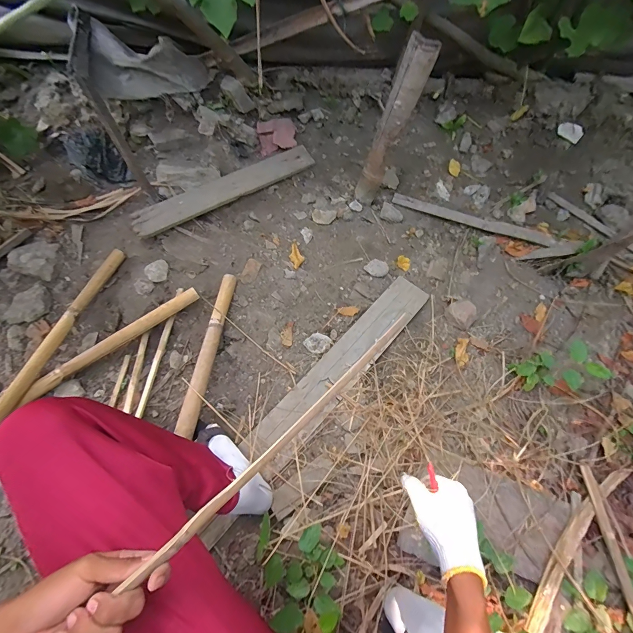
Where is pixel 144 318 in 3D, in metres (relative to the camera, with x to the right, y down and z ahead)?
(-0.450, 0.005, 0.853)

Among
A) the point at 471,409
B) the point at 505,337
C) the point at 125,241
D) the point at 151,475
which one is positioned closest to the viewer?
the point at 151,475

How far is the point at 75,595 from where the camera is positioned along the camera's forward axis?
11.95 inches

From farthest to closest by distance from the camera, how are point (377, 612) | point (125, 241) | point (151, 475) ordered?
point (125, 241) > point (377, 612) > point (151, 475)

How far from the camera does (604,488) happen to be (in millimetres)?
705

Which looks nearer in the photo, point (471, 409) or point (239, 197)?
point (471, 409)

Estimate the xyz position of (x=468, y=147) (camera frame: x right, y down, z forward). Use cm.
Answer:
(52.3, -58.3, 112.3)

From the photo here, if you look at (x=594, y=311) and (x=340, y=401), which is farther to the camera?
(x=594, y=311)

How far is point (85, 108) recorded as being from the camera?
1049 millimetres

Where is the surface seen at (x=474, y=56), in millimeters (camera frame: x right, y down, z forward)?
(524, -864, 1085)

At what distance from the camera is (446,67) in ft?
3.707

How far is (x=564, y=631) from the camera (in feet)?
1.917

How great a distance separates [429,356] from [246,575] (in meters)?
0.632

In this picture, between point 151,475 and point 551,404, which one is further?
point 551,404

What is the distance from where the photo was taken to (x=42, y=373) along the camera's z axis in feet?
2.668

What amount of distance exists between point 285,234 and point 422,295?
1.474 feet

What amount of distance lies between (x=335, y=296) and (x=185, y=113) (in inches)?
30.56

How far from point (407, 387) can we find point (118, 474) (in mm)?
622

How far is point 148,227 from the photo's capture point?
0.960 meters

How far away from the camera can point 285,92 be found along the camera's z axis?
1116 mm

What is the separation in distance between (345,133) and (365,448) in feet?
3.320

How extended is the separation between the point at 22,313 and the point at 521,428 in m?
1.297

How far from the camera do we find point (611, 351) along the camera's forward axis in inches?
34.72
